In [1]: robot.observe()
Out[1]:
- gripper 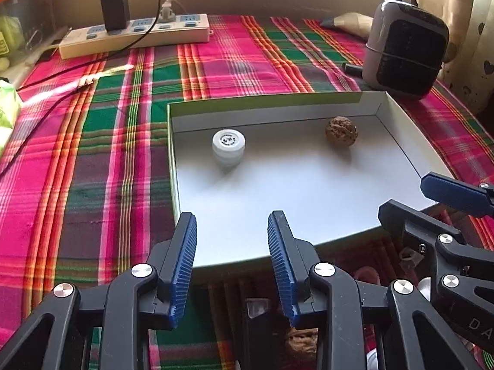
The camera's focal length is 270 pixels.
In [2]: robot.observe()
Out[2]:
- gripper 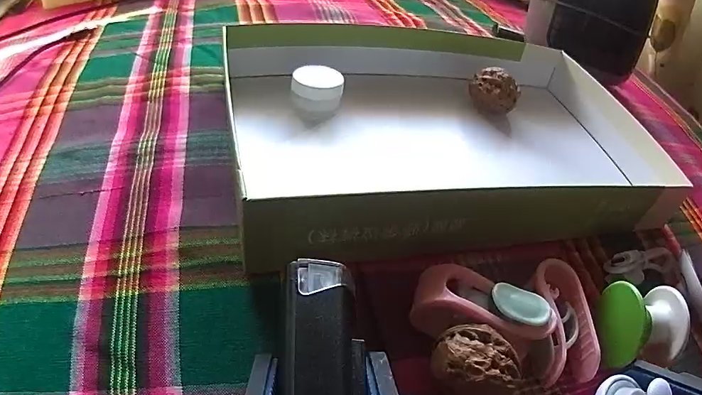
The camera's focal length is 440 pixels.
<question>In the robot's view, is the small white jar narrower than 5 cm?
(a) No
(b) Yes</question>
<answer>(b)</answer>
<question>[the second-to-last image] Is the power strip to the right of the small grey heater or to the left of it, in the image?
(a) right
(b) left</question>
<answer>(b)</answer>
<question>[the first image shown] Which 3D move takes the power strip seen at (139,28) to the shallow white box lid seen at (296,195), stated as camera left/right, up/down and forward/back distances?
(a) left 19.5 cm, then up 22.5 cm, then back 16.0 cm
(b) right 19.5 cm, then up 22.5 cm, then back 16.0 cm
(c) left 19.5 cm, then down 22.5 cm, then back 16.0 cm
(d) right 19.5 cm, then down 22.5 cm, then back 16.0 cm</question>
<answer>(d)</answer>
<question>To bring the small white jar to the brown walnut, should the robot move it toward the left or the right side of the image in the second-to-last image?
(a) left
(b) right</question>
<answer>(b)</answer>
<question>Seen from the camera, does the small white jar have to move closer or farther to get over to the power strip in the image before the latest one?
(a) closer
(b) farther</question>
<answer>(b)</answer>
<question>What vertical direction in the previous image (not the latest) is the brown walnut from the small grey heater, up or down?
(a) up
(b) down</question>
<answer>(b)</answer>
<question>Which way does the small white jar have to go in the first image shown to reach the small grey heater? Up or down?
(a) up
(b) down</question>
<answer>(a)</answer>
